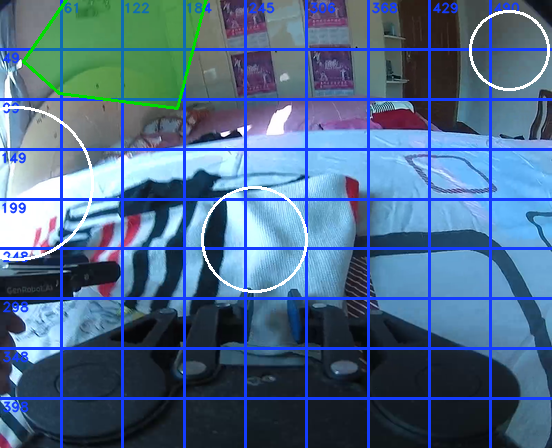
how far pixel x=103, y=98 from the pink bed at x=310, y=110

1.373 metres

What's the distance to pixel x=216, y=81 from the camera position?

2.231 metres

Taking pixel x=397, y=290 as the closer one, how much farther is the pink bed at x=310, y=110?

1.313 metres

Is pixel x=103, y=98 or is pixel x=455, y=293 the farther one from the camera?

pixel x=103, y=98

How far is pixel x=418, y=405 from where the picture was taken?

0.041 metres

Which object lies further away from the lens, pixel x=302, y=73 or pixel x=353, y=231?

pixel x=302, y=73

